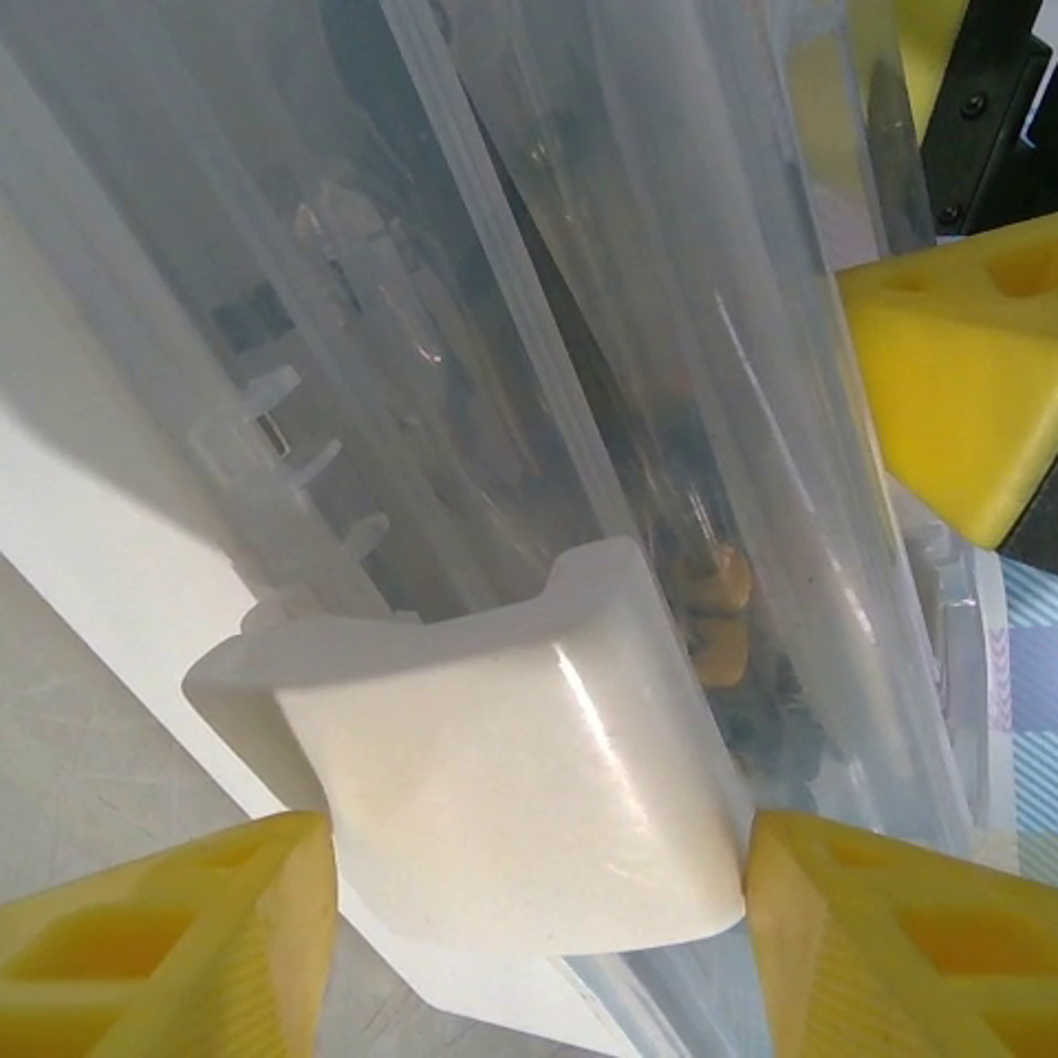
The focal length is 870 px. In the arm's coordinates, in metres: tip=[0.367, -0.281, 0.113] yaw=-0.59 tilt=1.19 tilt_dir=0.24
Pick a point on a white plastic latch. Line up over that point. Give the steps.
White plastic latch: pixel (505, 818)
Spot straight below the gripper: (541, 859)
Gap right in the image ≈ -0.006 m
Gap up in the image ≈ 0.004 m
Image right, in the arm's axes = (cos(yaw), sin(yaw)) = (cos(-0.59), sin(-0.59)) = (0.831, -0.556)
Image up, in the arm's axes = (-sin(yaw), cos(yaw)) = (0.556, 0.831)
Move = gap right * image right + gap up * image up = -0.006 * (0.831, -0.556) + 0.004 * (0.556, 0.831) = (-0.003, 0.007) m
Target = tip + move = (0.367, -0.281) + (-0.003, 0.007) = (0.364, -0.274) m
Length of the move = sqrt((-0.003)^2 + 0.007^2) = 0.008 m
Already lined up (within 0.02 m)? 0.008 < 0.02, so yes
